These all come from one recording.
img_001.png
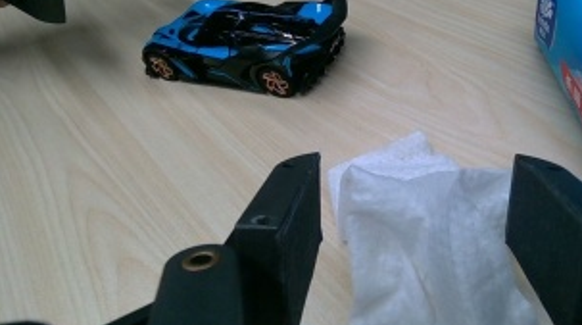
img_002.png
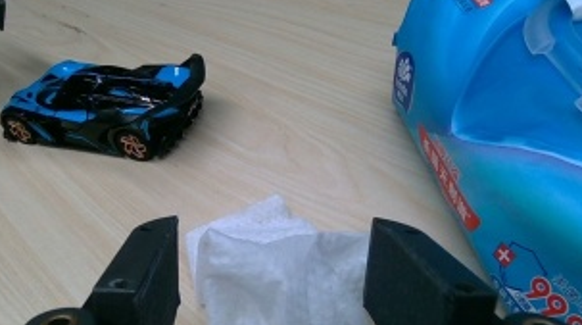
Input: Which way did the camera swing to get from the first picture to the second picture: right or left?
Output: right
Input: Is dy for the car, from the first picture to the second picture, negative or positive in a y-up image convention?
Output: negative
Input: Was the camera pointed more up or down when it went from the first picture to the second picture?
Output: up
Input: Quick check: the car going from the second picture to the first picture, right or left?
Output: right
